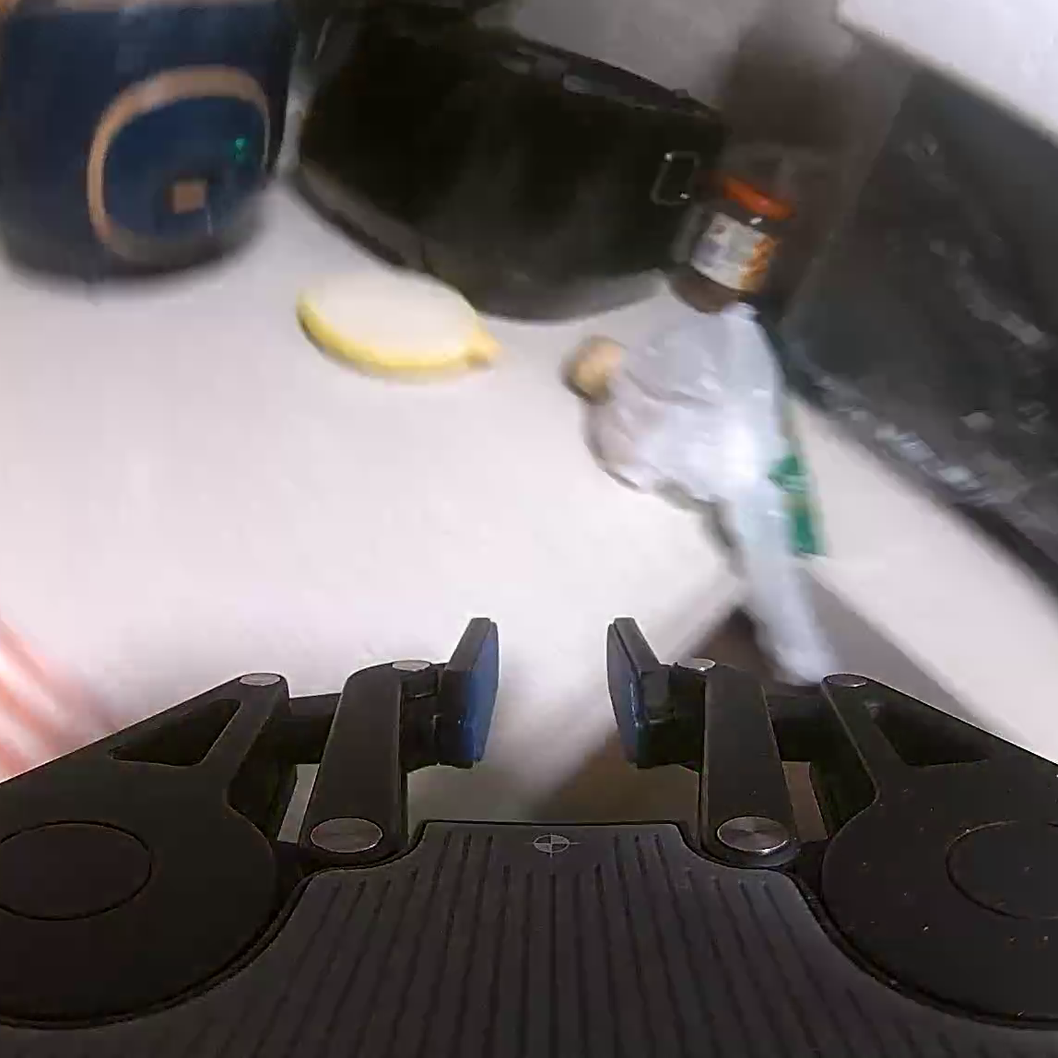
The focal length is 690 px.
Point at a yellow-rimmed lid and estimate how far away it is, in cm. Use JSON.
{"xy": [389, 320], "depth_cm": 38.7}
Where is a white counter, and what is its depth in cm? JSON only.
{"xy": [224, 487], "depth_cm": 27.3}
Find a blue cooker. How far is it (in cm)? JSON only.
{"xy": [132, 108], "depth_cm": 26.7}
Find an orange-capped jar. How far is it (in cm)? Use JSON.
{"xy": [731, 248], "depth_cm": 53.4}
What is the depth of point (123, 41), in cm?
24.6
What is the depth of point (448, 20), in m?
0.541
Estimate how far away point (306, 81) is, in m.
0.487
